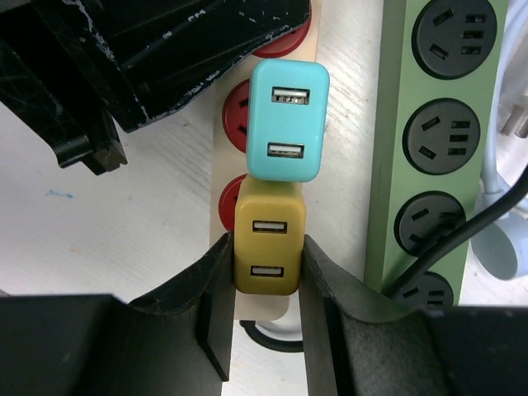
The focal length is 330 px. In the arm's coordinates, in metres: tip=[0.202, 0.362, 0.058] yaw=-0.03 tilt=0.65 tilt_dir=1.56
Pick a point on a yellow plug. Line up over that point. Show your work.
Yellow plug: at (270, 210)
Going straight down, the gripper lands at: (267, 242)
Gap right in the picture ≈ 0.001 m
Gap up in the picture ≈ 0.021 m
Picture right, in the arm's axes = (cos(yaw), sin(yaw)) = (cos(-0.03), sin(-0.03)) = (1.000, -0.030)
Picture up, in the arm's axes = (-sin(yaw), cos(yaw)) = (0.030, 1.000)
Move = gap right * picture right + gap up * picture up = 0.001 * (1.000, -0.030) + 0.021 * (0.030, 1.000) = (0.002, 0.021) m
New position = tip + move = (0.202, 0.362) + (0.002, 0.021) = (0.204, 0.383) m
Distance to move = sqrt(0.002^2 + 0.021^2) = 0.021 m
Lined up to begin with (within 0.02 m)? 0.021 >= 0.02, so no
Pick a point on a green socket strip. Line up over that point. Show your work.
Green socket strip: at (407, 86)
Going straight down, the gripper lands at: (267, 242)
Gap right in the picture ≈ 0.066 m
Gap up in the picture ≈ 0.070 m
Picture right, in the arm's axes = (cos(yaw), sin(yaw)) = (cos(-0.03), sin(-0.03)) = (1.000, -0.030)
Picture up, in the arm's axes = (-sin(yaw), cos(yaw)) = (0.030, 1.000)
Move = gap right * picture right + gap up * picture up = 0.066 * (1.000, -0.030) + 0.070 * (0.030, 1.000) = (0.068, 0.068) m
New position = tip + move = (0.202, 0.362) + (0.068, 0.068) = (0.270, 0.430) m
Distance to move = sqrt(0.068^2 + 0.068^2) = 0.096 m
Lined up to begin with (within 0.02 m)? 0.096 >= 0.02, so no
